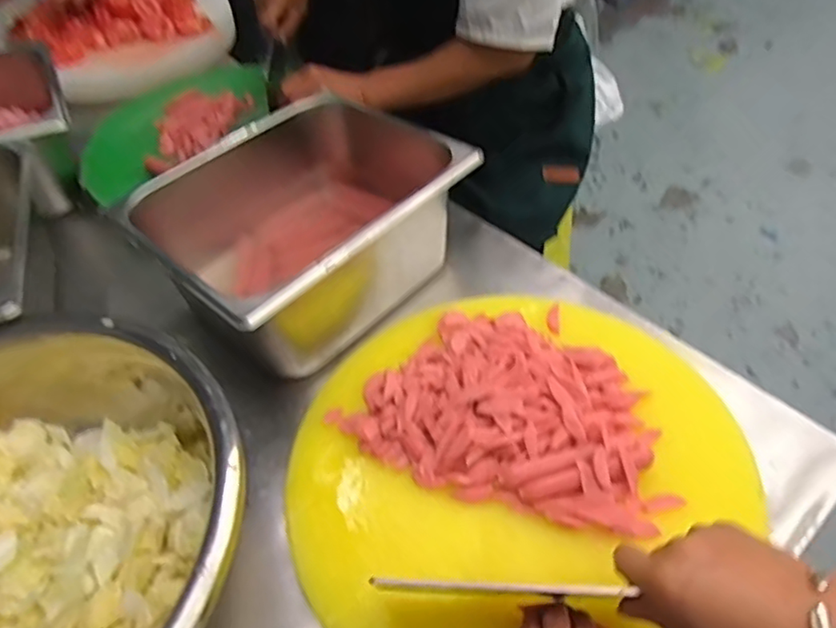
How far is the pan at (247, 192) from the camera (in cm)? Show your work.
Edges: (237, 345), (474, 147)
Actual size ≈ 35.0 cm
Size in the image = √((474 − 237)² + (345 − 147)²) = 309 px
Focal length ≈ 590 px
Depth = focal length × actual size ÷ size in the image = 590 × 35.0 ÷ 309 = 66.8 cm
